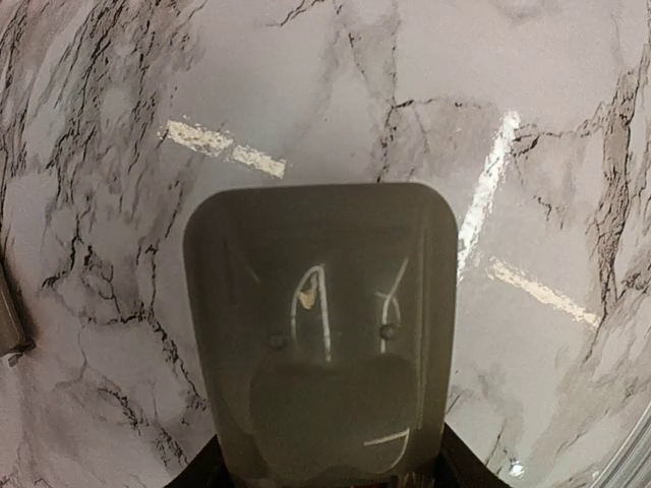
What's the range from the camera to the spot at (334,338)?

6.2 centimeters

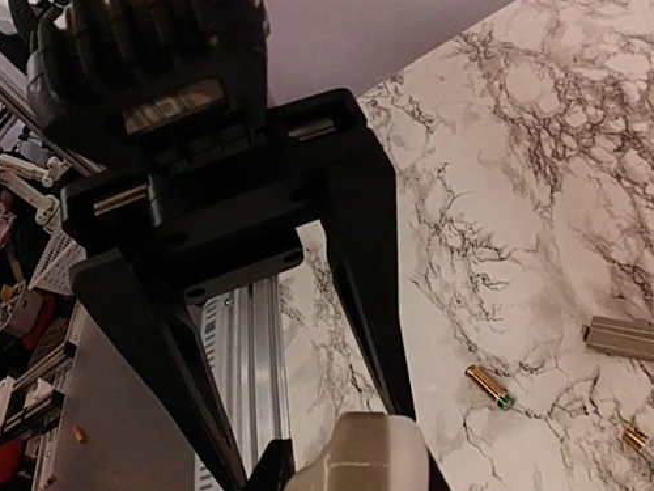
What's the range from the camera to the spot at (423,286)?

38.9 centimeters

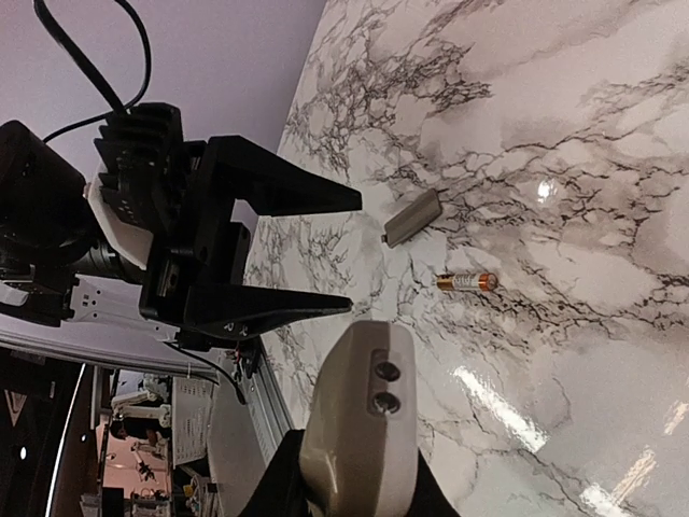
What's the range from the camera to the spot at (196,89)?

67.9 centimeters

